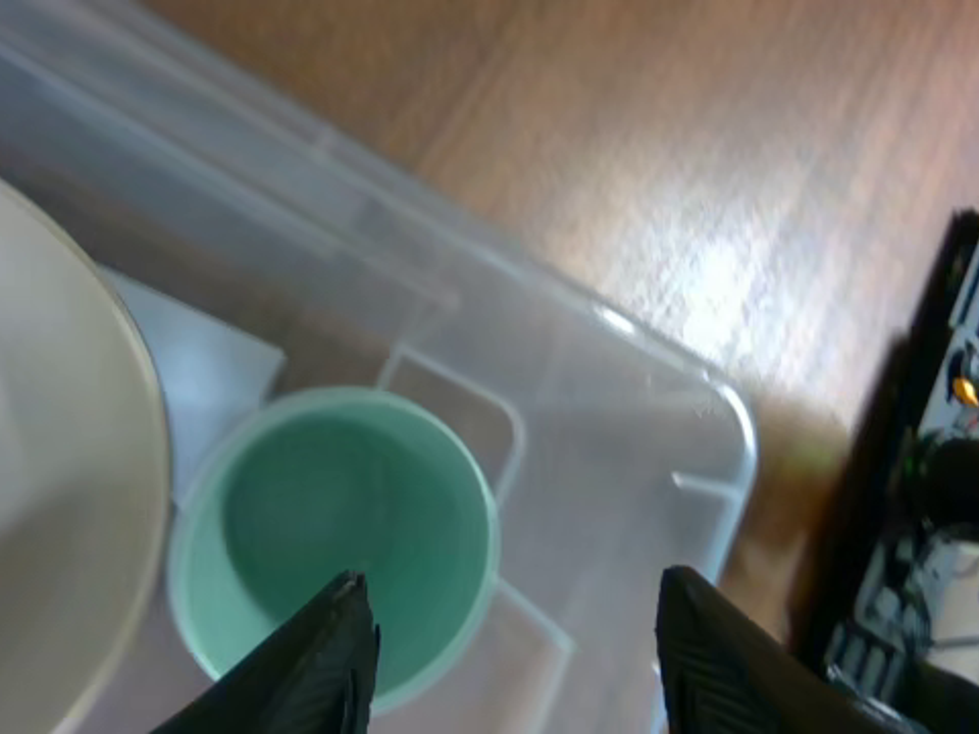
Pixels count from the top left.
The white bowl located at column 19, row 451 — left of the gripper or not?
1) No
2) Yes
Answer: 2
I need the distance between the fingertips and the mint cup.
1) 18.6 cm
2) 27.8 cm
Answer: 1
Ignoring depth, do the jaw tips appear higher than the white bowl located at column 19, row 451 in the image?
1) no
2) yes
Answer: 1
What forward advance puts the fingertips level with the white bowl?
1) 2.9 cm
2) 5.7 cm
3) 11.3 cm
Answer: 3
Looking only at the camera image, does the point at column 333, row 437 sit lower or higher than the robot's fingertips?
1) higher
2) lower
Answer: 1
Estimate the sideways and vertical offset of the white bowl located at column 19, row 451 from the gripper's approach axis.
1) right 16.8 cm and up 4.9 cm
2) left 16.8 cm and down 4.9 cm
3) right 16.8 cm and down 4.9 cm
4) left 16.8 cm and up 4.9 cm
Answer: 2
